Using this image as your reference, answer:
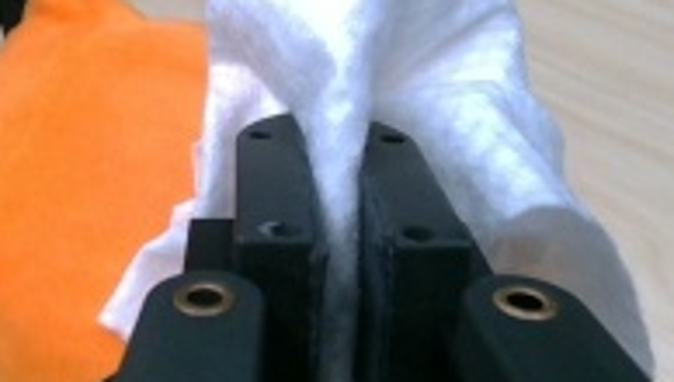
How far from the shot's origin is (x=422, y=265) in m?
0.07

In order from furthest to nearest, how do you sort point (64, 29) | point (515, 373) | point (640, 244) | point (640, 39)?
point (640, 39)
point (640, 244)
point (64, 29)
point (515, 373)

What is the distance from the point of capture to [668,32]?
0.995 ft

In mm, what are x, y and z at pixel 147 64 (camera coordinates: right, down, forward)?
(-36, -24, 138)

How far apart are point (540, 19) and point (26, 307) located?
26.0cm

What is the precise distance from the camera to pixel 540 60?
0.30 m

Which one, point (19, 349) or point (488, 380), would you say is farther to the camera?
point (19, 349)

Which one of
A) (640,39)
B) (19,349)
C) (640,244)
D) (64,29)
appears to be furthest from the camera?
(640,39)

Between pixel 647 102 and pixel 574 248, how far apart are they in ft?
0.65

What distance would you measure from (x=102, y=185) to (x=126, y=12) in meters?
0.05

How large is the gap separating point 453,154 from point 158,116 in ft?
0.19

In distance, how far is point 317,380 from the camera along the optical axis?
0.08 m

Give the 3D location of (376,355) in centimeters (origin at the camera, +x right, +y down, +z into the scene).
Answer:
(0.4, 1.6, 7.8)

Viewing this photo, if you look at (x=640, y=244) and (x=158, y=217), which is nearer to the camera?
(x=158, y=217)

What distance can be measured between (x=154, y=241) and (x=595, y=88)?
21.5 cm

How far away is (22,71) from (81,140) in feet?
0.07

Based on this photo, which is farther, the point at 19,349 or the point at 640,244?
the point at 640,244

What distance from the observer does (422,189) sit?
3.28 inches

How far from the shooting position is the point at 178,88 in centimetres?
13.6

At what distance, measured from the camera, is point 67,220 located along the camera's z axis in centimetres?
12.1

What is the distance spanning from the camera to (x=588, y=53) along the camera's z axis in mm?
299

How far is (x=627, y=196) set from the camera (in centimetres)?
24.7

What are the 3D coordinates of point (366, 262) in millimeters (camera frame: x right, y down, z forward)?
(3, 8, 84)
